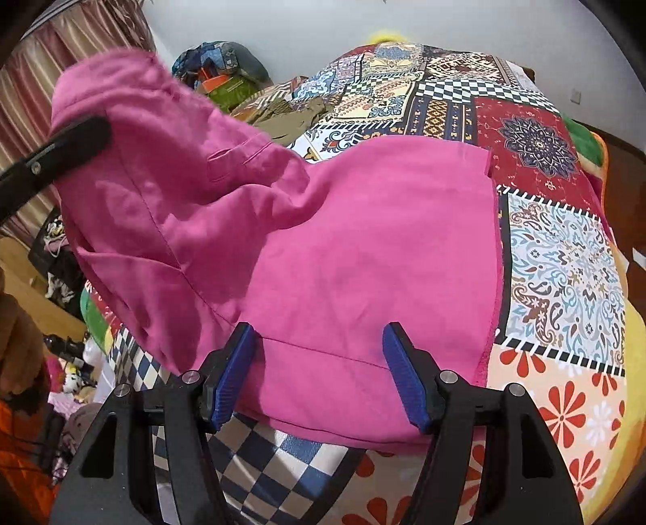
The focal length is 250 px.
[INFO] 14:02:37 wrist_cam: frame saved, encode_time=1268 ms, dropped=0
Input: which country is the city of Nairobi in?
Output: Nairobi is in Kenya.
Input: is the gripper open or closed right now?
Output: The gripper is open.
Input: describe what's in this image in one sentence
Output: A gripper with blue-padded fingers is over a bed with a colorful patchwork-style cover, where a pink garment is being held up at one end on the left.
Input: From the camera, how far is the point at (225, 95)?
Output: 128.1 centimeters
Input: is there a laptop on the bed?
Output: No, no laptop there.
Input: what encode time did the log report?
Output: 1268 ms
